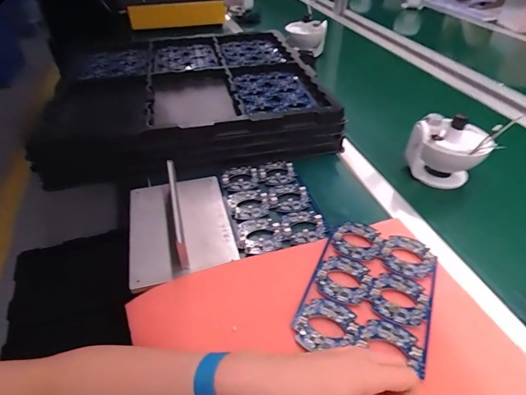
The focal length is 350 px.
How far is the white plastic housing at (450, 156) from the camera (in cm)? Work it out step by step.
Endpoints: (466, 118), (415, 178)
Actual size ≈ 13.3 cm
Size in the image = √((466 - 415)² + (178 - 118)²) = 79 px
Depth = focal length · actual size / size in the image = 350 · 13.3 / 79 = 58.9 cm
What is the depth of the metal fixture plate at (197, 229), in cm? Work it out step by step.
Endpoints: (129, 278), (237, 247)
Actual size ≈ 16.2 cm
Size in the image = √((237 - 129)² + (278 - 247)²) = 112 px
Depth = focal length · actual size / size in the image = 350 · 16.2 / 112 = 50.6 cm
